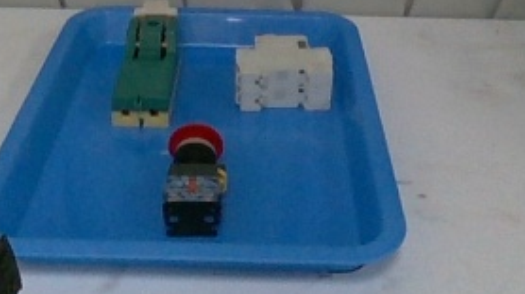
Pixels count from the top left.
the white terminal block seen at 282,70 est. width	3.0 inches
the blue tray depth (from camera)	20.7 inches
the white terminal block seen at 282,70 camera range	23.5 inches
